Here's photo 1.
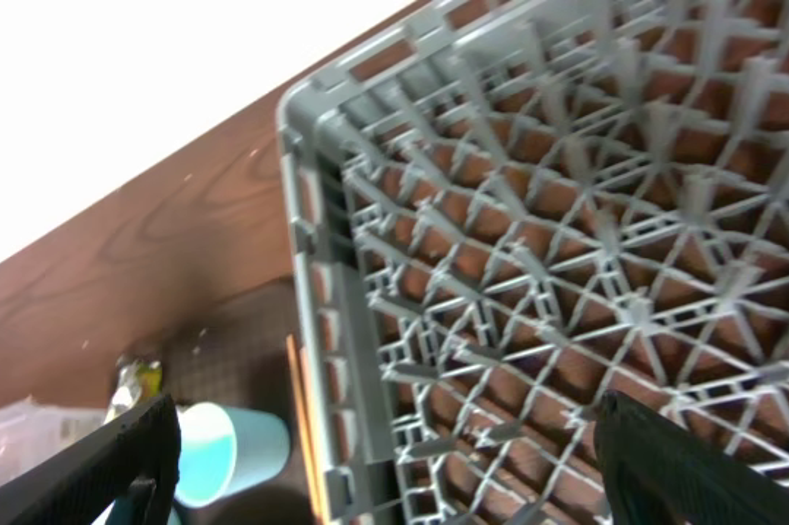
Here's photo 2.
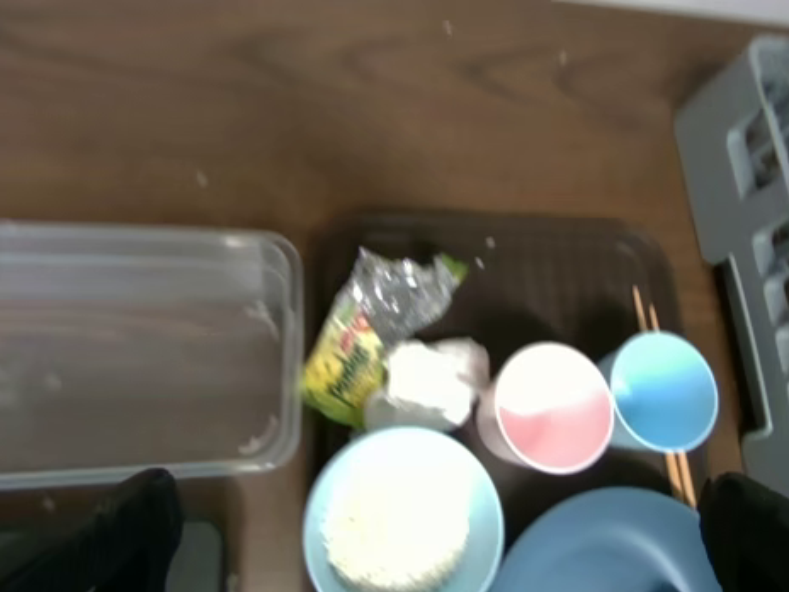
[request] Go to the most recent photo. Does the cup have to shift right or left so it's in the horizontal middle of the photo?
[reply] left
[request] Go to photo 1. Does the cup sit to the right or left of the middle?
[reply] left
